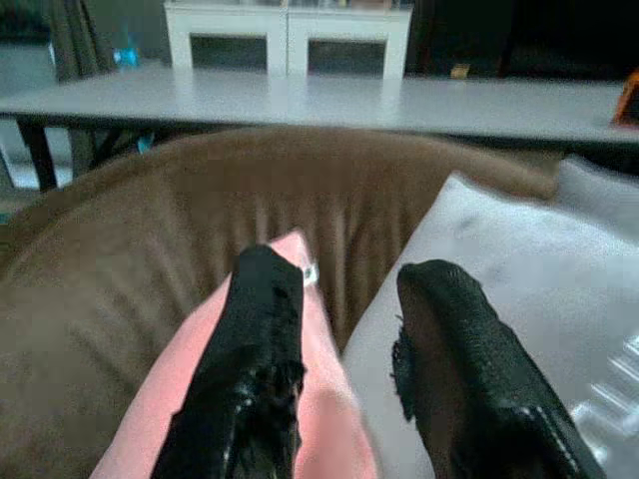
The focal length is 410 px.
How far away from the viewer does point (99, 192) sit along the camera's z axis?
466 millimetres

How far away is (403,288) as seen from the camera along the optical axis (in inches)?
3.65

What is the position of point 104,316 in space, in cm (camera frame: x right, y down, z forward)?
(-22.8, 8.7, 42.7)

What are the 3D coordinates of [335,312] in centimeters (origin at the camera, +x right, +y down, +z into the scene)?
(2.2, 10.4, 53.8)

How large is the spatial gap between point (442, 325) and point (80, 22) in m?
1.68

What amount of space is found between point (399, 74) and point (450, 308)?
4.040 ft

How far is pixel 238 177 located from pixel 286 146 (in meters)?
0.08

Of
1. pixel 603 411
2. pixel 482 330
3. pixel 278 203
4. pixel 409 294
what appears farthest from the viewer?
pixel 278 203

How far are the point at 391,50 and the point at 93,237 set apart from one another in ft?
3.29

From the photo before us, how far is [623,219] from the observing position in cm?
34.6

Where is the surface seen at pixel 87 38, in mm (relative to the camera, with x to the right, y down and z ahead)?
(-788, -667, 1366)

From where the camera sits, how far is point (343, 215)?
531mm

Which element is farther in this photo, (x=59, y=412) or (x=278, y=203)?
(x=278, y=203)

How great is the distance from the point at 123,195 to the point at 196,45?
34.00 inches

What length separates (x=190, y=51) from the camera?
1.17 metres

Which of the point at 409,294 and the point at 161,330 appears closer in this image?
the point at 409,294

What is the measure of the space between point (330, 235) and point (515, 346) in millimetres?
464

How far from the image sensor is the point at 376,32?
113.9 cm

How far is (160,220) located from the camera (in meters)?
0.48

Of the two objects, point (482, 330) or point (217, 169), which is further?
point (217, 169)

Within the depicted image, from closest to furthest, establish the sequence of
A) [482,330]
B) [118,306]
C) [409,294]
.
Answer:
[482,330]
[409,294]
[118,306]

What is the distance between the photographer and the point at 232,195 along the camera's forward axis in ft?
1.68

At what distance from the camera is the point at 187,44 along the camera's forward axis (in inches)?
45.72
